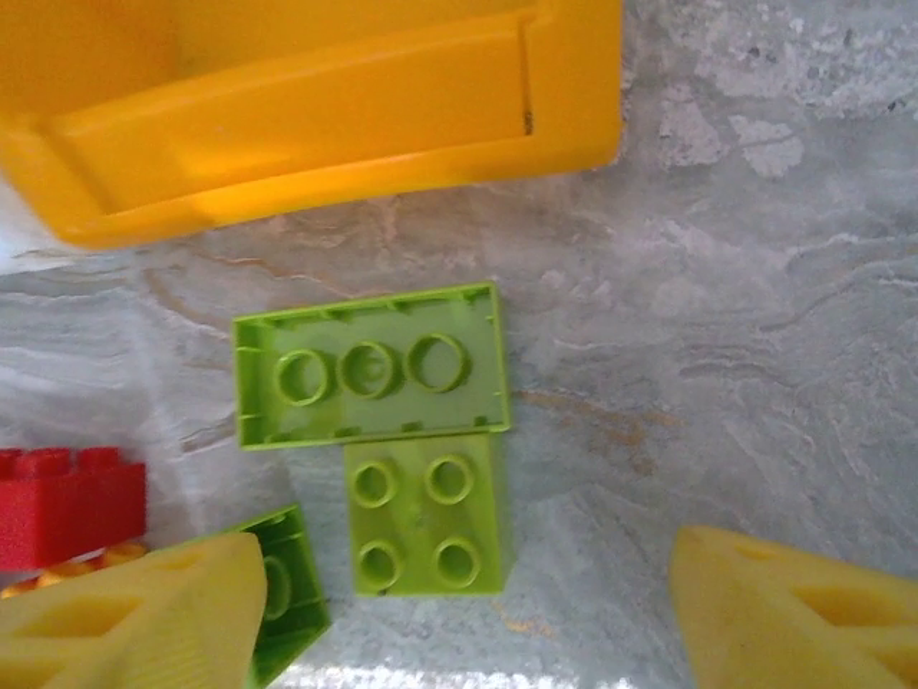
If this photo were placed immediately to the right of another photo, would the orange bin at pixel (161, 118) be closer to the join than to this photo's outer edge? Answer: yes
Would lifting the lime green lego at pixel (294, 620) straight up in the picture leave it on the right side of the image? Answer: no
To turn away from the orange bin at pixel (161, 118), should the wrist camera pan right or left? Answer: right
